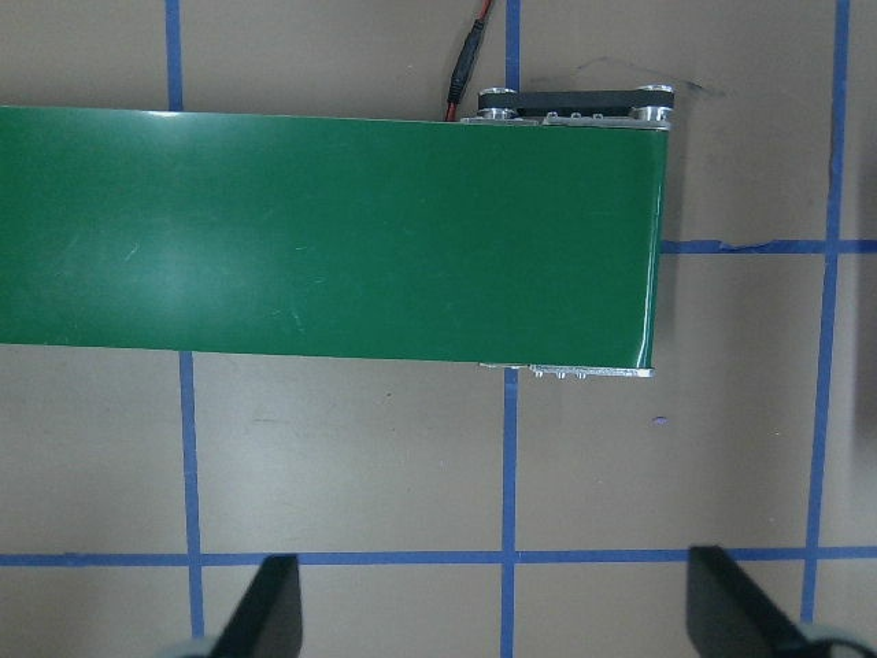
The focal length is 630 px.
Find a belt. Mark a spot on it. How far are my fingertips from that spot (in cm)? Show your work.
Where the fingertips would meet: at (489, 563), depth ≈ 16.0 cm
Belt: at (330, 233), depth ≈ 40.4 cm
Forward = object depth - fingertip depth = 40.4 - 16.0 = 24.4 cm
Right of the fingertips ≈ -8.5 cm
Down from the fingertips ≈ -11.8 cm
Straight-line distance = sqrt(forward^2 + right^2 + down^2) = sqrt(24.4^2 + (-8.5)^2 + (-11.8)^2) = 28.4 cm
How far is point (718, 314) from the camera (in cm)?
47.8
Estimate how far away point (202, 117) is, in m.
0.396
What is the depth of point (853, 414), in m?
0.487
